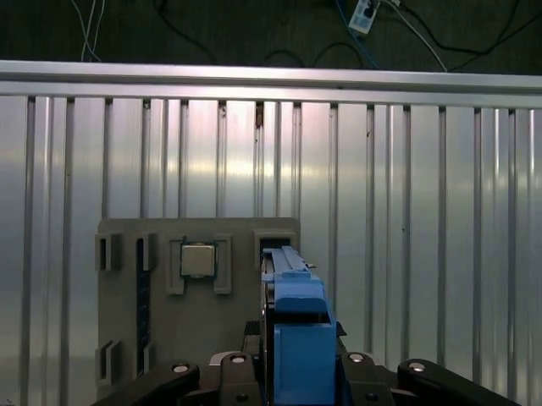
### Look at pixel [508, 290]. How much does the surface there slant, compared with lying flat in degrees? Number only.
0

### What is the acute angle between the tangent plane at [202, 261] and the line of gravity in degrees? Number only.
89

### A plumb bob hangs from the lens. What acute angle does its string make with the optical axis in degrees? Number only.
3

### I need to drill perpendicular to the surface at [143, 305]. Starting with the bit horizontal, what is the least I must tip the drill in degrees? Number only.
14

